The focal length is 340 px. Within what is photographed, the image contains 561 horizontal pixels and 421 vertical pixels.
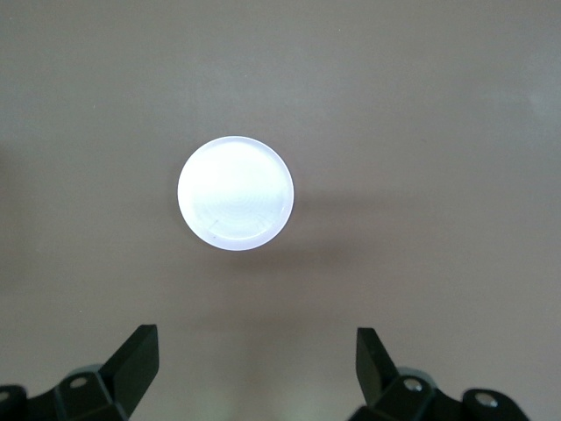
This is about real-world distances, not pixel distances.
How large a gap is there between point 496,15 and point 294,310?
0.584 m

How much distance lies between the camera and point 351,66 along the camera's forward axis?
533 millimetres

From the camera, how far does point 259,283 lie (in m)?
0.595

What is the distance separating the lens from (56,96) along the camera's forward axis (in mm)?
520

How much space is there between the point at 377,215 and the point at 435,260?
13.8cm

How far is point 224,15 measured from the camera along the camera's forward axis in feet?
1.670

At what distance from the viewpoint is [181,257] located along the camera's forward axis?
57.8 cm

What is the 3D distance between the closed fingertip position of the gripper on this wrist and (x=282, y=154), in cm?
42.0

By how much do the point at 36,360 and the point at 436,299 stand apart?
72.9cm

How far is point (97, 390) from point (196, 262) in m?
0.486

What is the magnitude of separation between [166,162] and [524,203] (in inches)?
24.34

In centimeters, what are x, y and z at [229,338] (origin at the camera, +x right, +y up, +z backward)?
(-9.7, -23.0, -61.2)

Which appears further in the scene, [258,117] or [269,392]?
[269,392]

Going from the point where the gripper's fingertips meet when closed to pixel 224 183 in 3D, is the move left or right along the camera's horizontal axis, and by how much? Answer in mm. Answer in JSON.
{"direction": "left", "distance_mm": 84}

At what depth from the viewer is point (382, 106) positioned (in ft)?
1.795

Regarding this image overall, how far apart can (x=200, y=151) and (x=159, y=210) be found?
0.399 feet

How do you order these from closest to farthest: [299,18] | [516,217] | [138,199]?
[299,18]
[138,199]
[516,217]

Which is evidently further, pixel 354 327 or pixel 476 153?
pixel 354 327

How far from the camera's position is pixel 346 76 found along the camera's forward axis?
1.756ft

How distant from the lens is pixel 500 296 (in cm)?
62.2

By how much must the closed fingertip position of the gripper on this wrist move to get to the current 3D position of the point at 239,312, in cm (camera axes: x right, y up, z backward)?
(-6.6, -11.9, -43.9)

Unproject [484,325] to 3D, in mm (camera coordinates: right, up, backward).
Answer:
(379, -214, -631)

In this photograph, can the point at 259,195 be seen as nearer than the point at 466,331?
Yes

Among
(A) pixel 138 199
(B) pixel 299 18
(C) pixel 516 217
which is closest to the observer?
(B) pixel 299 18

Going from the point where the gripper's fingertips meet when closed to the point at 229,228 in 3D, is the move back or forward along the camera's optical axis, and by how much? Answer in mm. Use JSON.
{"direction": "forward", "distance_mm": 409}

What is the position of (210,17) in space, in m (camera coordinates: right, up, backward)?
(-0.109, 0.294, -0.509)

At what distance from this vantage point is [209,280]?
1.932 ft
